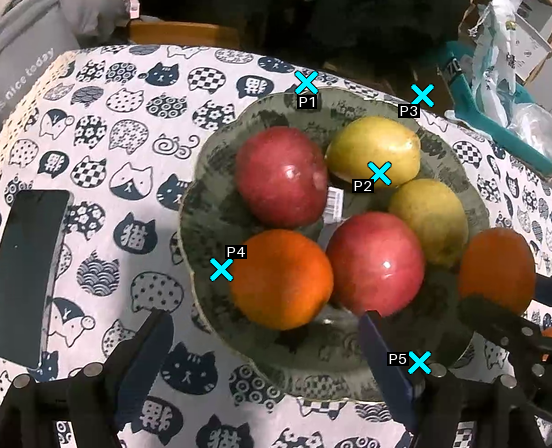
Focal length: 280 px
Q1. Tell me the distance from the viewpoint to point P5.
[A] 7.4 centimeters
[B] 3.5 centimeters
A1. [A]

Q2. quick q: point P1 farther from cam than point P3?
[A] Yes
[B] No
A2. [B]

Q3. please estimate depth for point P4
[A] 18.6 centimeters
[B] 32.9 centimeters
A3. [A]

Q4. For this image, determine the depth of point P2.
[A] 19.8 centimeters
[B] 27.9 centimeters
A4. [A]

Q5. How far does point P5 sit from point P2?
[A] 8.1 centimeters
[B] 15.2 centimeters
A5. [B]

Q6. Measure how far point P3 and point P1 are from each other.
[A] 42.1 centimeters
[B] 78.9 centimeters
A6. [A]

